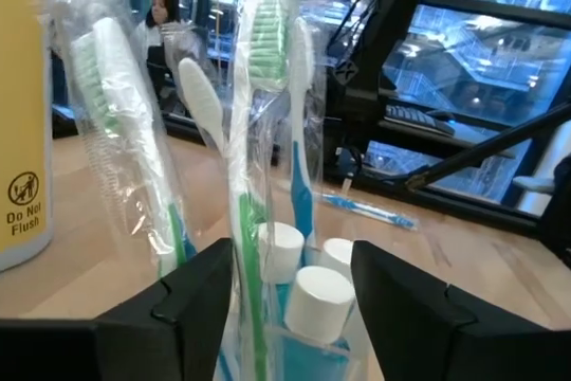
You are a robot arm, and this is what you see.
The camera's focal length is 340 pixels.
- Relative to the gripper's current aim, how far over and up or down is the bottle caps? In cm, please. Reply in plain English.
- 1.1 centimetres to the right and 2.2 centimetres down, then it's aligned.
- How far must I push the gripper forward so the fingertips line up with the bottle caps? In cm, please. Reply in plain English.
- I'd say 0.7 centimetres.
